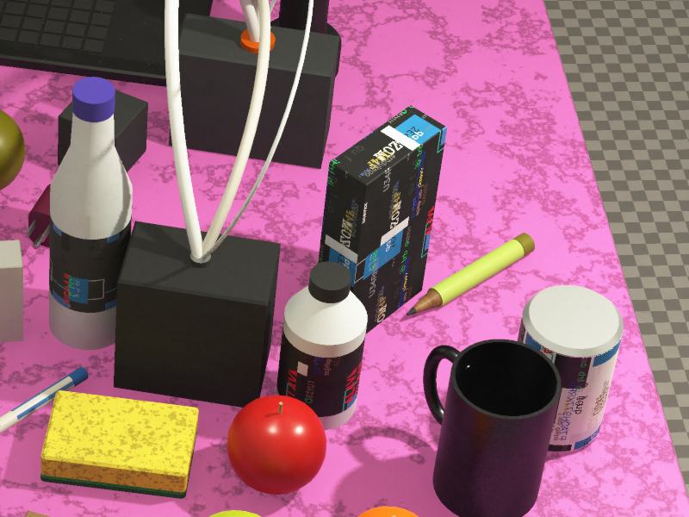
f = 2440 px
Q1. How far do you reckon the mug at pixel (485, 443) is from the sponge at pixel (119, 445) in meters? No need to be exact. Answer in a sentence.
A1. The mug at pixel (485, 443) and the sponge at pixel (119, 445) sit about 0.3 meters from each other.

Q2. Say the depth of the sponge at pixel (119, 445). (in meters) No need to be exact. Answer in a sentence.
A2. Seen from the camera, the sponge at pixel (119, 445) lies at a depth of 1.8 meters.

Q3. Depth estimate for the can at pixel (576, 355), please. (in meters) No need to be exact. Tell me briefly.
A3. The can at pixel (576, 355) sits 1.7 meters from the camera.

